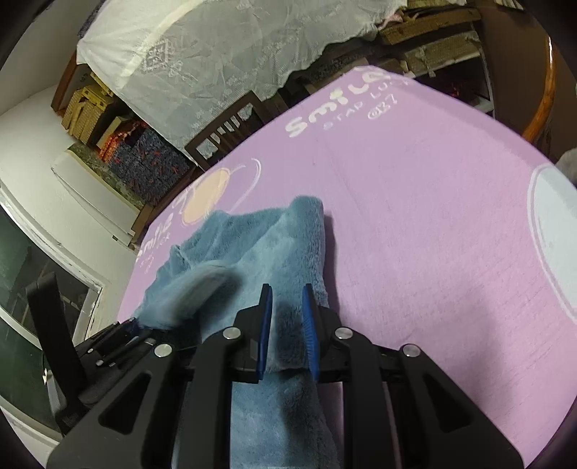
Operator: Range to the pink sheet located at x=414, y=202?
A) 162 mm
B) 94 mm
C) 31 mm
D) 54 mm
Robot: A)
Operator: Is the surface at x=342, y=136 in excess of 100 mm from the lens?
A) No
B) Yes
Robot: B)
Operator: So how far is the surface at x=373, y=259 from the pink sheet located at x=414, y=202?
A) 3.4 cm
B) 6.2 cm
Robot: B)
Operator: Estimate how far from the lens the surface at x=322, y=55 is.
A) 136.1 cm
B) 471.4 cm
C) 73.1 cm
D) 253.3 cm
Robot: C)
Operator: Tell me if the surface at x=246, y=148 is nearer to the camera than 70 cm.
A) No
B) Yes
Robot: B)
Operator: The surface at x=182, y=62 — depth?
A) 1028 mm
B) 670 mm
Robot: B)
